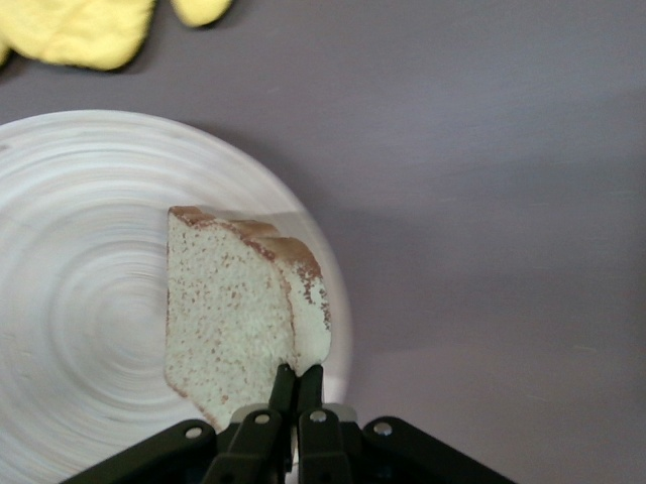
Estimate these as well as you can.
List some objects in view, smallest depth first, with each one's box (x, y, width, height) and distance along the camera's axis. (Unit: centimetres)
1. yellow glove: [0, 0, 232, 71]; 24.4 cm
2. white round plate: [0, 111, 351, 373]; 25.2 cm

